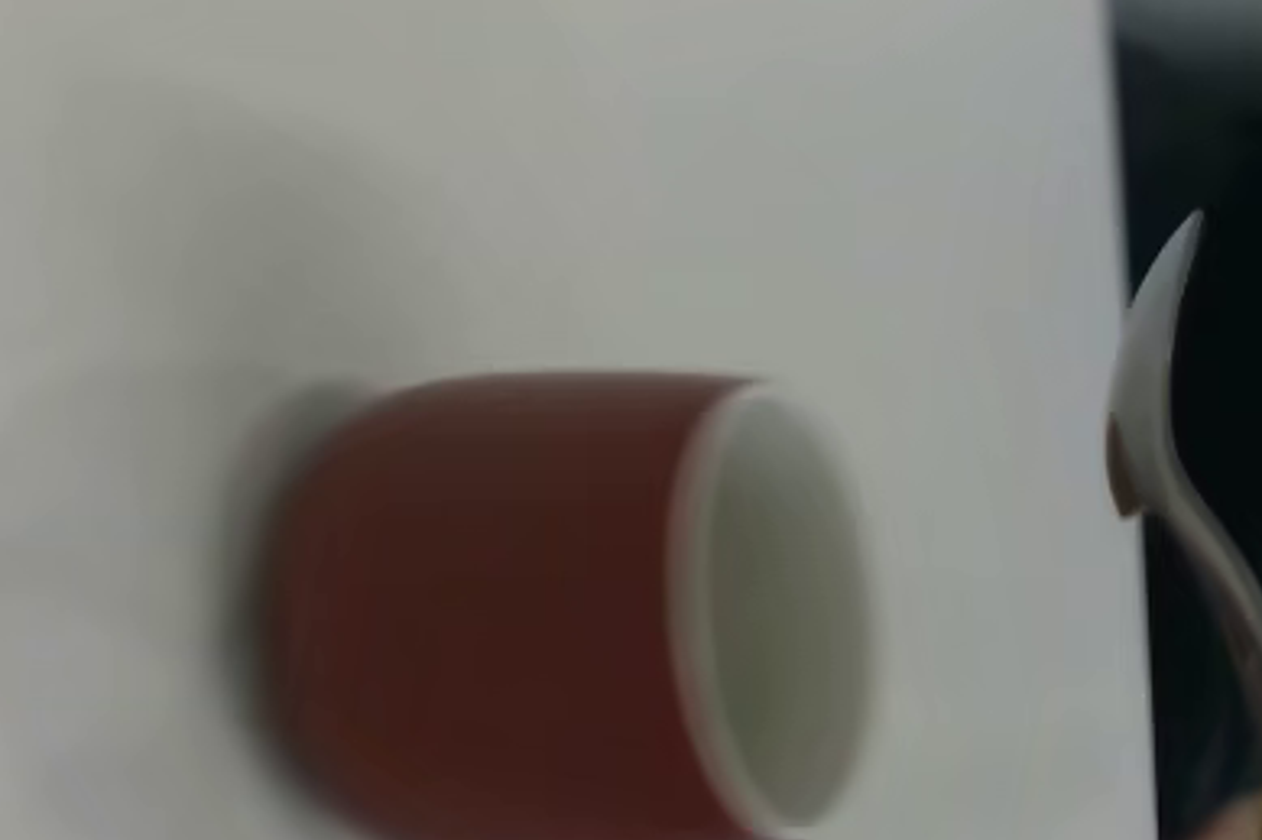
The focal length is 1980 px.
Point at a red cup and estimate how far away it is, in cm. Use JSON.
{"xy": [566, 624], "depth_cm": 31.2}
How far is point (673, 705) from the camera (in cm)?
30.8
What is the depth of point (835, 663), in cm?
36.6
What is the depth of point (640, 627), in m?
0.307
